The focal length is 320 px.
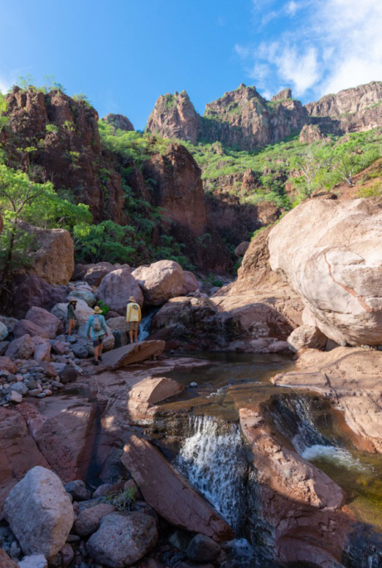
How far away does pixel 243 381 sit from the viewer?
7410mm

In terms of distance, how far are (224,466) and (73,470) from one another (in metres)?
2.26

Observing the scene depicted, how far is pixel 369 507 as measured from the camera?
394cm

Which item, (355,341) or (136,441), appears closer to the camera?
(136,441)

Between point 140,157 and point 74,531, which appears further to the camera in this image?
point 140,157

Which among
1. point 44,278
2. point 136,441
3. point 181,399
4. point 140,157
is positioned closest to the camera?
point 136,441

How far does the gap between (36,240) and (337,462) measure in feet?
41.8

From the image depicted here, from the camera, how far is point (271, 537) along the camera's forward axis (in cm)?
388

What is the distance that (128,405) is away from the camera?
19.5 ft

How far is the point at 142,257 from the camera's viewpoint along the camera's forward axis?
27284 millimetres

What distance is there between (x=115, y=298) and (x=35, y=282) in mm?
3260

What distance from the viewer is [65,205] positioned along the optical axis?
16.4m

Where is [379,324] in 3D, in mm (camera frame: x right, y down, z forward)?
(4055, 873, 6870)

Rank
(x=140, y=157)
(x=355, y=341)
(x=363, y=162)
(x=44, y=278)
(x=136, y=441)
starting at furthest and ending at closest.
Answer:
(x=140, y=157) → (x=363, y=162) → (x=44, y=278) → (x=355, y=341) → (x=136, y=441)

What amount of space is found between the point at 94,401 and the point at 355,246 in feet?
21.2

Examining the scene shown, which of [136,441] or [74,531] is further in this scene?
[136,441]

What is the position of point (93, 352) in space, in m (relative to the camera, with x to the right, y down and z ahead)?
(-2.80, 1.96, 9.07)

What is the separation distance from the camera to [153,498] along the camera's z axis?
4204 millimetres

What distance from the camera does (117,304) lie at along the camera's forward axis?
1306 centimetres

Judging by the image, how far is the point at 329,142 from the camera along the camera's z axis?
6920 centimetres

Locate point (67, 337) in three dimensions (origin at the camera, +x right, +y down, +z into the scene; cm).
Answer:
(-367, 160, 941)

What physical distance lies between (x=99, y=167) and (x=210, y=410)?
91.6ft

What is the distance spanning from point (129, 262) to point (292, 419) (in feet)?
66.7
